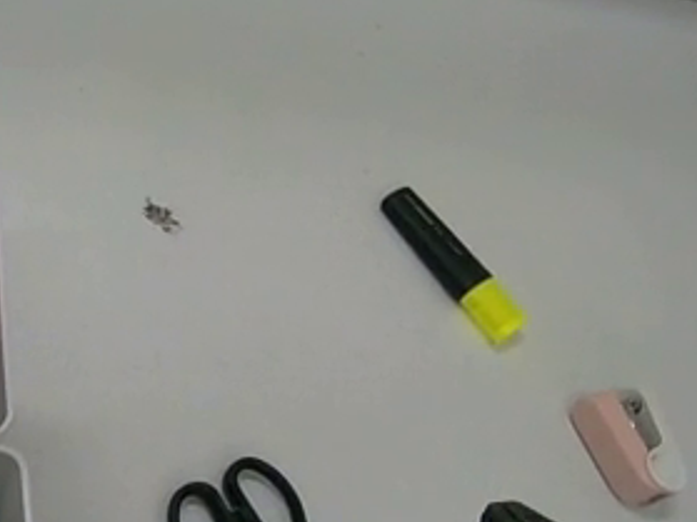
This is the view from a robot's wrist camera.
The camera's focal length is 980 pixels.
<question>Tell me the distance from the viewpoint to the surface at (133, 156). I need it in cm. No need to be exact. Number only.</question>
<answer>52</answer>
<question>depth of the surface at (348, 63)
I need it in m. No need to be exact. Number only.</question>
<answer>0.64</answer>
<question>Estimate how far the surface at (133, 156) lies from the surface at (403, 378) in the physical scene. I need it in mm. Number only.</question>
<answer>183</answer>
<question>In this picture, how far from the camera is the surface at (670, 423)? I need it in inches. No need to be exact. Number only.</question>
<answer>23</answer>
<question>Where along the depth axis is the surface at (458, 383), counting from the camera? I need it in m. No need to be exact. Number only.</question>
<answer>0.53</answer>
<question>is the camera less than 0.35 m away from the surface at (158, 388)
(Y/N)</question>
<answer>N</answer>
